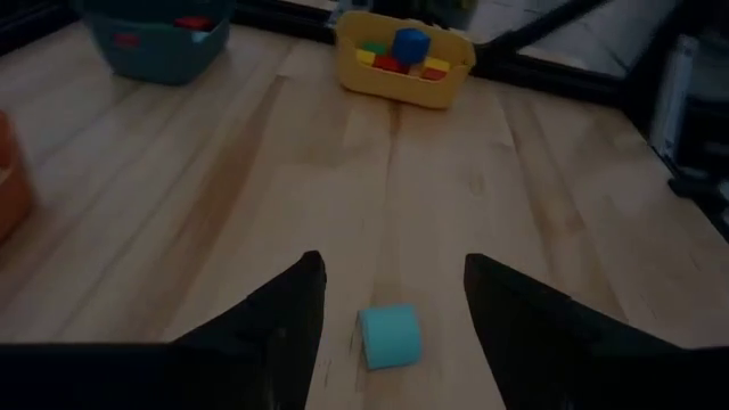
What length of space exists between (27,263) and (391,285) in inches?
8.57

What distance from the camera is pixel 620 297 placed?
0.275m

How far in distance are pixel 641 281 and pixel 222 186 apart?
339mm

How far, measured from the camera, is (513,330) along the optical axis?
0.263 ft

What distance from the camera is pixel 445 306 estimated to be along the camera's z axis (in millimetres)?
242

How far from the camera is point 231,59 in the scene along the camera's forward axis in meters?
0.428

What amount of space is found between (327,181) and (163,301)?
0.150 m

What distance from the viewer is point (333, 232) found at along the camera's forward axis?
0.886 ft

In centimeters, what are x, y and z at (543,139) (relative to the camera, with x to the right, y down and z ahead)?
(20.5, -8.0, 42.6)

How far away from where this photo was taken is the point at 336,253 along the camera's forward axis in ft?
0.846

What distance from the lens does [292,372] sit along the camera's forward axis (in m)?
0.073

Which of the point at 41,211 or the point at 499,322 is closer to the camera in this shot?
the point at 499,322

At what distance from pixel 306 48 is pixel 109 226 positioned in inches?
13.43

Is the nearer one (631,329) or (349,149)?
(631,329)

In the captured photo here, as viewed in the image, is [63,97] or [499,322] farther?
[63,97]

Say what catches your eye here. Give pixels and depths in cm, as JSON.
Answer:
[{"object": "light blue block", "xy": [388, 335], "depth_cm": 20.4}]

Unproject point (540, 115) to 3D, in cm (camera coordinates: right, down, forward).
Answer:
(22.1, -11.9, 46.8)

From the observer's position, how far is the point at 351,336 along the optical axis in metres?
0.217
